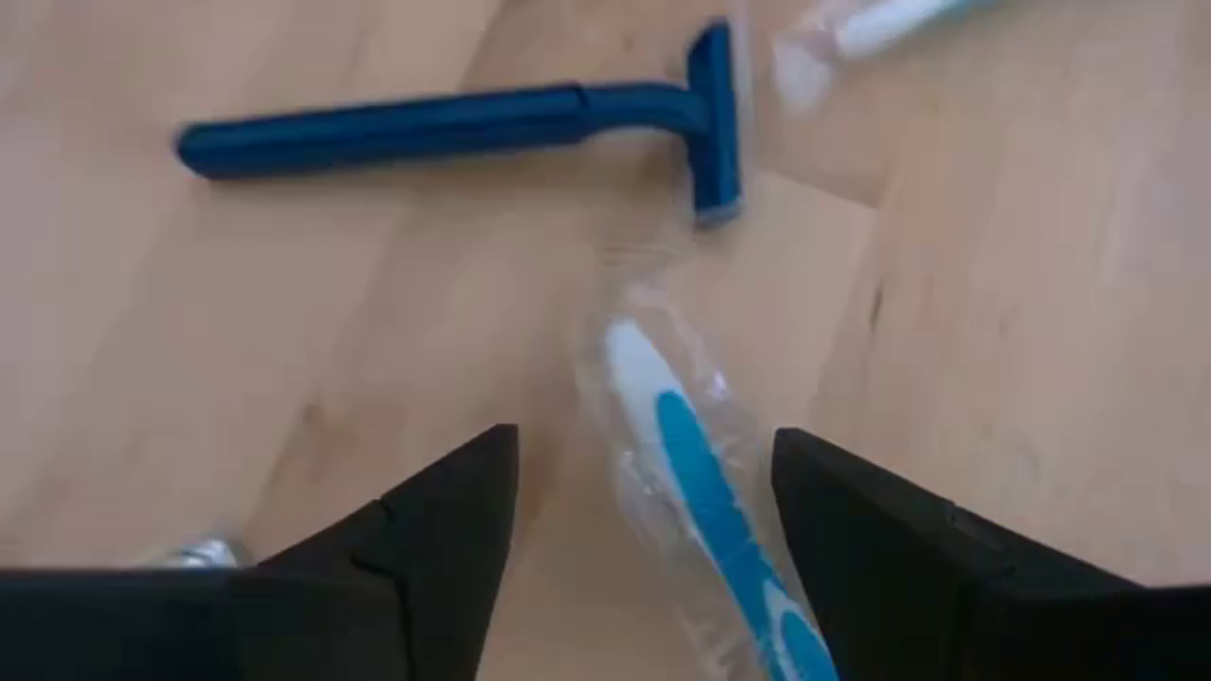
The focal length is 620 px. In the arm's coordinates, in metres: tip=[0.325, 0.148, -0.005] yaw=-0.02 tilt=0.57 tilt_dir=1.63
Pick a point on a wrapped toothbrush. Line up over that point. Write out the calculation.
Wrapped toothbrush: at (704, 481)
Where the gripper would land: (658, 449)
Gap right in the image ≈ 0.008 m
Gap up in the image ≈ -0.006 m
Image right, in the arm's axes = (cos(yaw), sin(yaw)) = (cos(-0.02), sin(-0.02)) = (1.000, -0.020)
Image up, in the arm's axes = (-sin(yaw), cos(yaw)) = (0.020, 1.000)
Move = gap right · image right + gap up · image up = 0.008 · (1.000, -0.020) + (-0.006) · (0.020, 1.000) = (0.008, -0.006) m
Goal = tip + move = (0.325, 0.148) + (0.008, -0.006) = (0.333, 0.142) m
Length of the move = √(0.008² + (-0.006)²) = 0.010 m
Already lined up (within 0.02 m)? 0.010 < 0.02, so yes
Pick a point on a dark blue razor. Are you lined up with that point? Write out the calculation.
Dark blue razor: at (464, 129)
Where the gripper would land: (658, 449)
Gap right in the image ≈ -0.035 m
Gap up in the image ≈ 0.060 m
Image right, in the arm's axes = (cos(yaw), sin(yaw)) = (cos(-0.02), sin(-0.02)) = (1.000, -0.020)
Image up, in the arm's axes = (-sin(yaw), cos(yaw)) = (0.020, 1.000)
Move = gap right · image right + gap up · image up = -0.035 · (1.000, -0.020) + 0.060 · (0.020, 1.000) = (-0.034, 0.061) m
Goal = tip + move = (0.325, 0.148) + (-0.034, 0.061) = (0.291, 0.209) m
Length of the move = √((-0.034)² + 0.061²) = 0.070 m
Lined up (within 0.02 m)? 0.070 ≥ 0.02, so no
